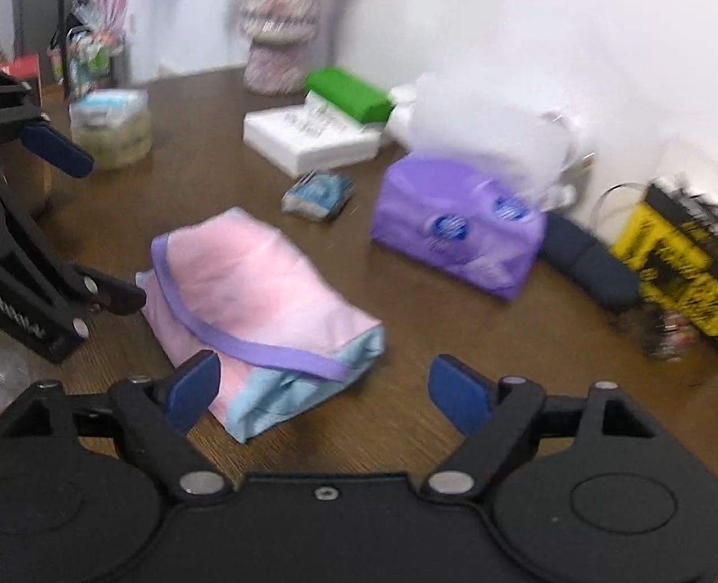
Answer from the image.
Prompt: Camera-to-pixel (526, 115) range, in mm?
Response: 288

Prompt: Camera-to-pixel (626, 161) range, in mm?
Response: 412

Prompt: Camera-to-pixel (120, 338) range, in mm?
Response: 253

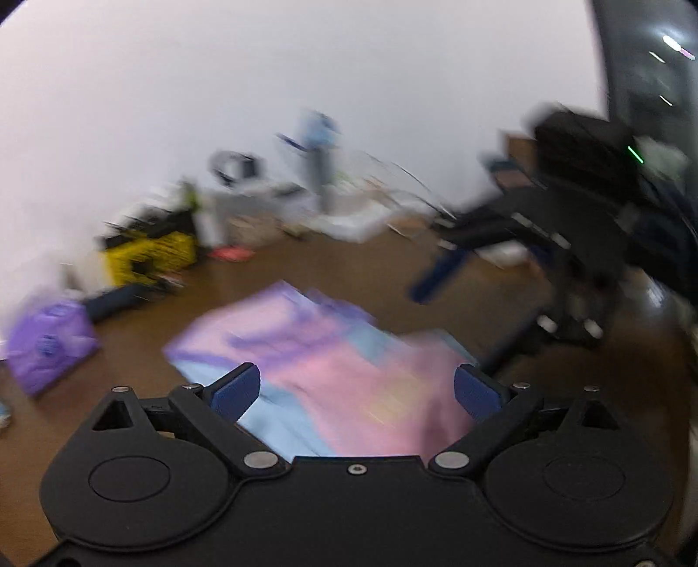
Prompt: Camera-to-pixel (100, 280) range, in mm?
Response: 454

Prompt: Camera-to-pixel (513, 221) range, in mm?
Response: 211

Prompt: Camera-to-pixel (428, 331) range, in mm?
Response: 318

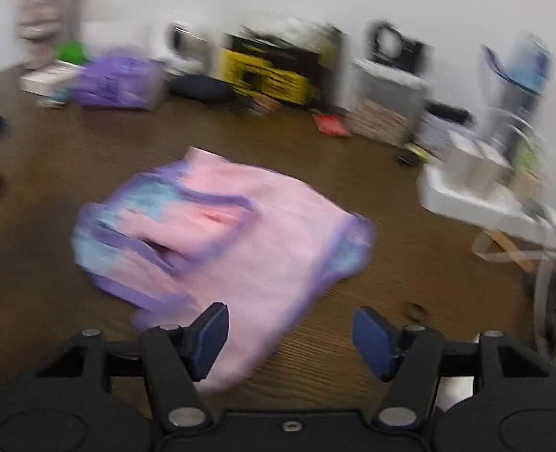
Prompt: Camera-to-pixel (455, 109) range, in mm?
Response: 506

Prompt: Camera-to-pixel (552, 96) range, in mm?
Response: 432

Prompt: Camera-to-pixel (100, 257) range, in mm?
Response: 259

